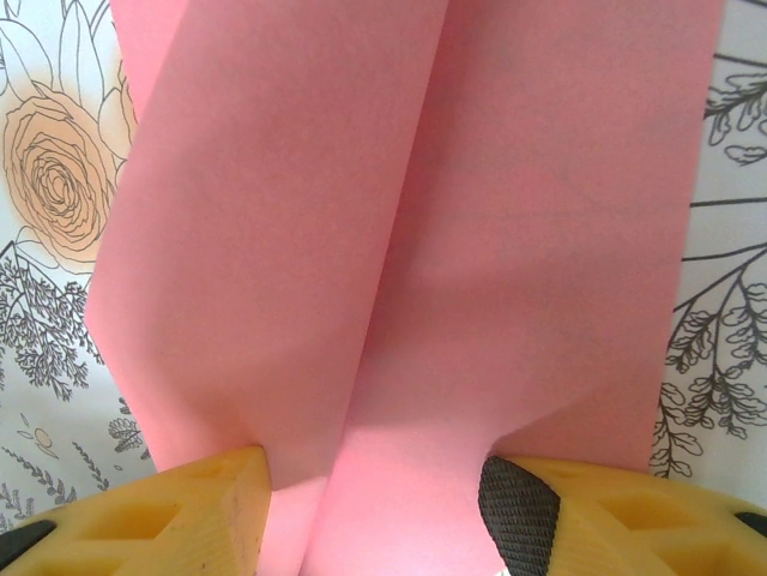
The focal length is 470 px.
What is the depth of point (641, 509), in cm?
7.1
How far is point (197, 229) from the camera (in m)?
0.080
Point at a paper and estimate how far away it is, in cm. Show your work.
Location: (518, 318)
Opposite edges: (92, 288), (675, 288)
Apparent size = 675 − 92 = 583 px
Physical size ≈ 10.1 cm
Depth = focal length × physical size / apparent size = 470 × 10.1 / 583 = 8.1 cm
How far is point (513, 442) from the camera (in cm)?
8.4
